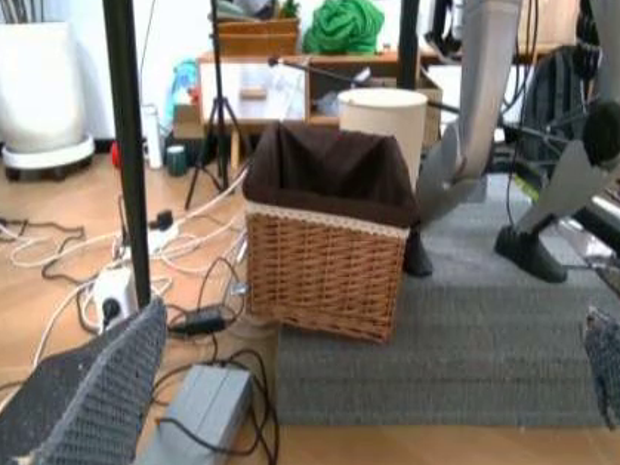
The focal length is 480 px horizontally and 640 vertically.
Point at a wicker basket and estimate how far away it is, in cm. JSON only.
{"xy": [323, 270], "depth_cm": 90.2}
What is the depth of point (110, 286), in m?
1.052
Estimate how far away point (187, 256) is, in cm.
155.4
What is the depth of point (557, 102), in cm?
206.7
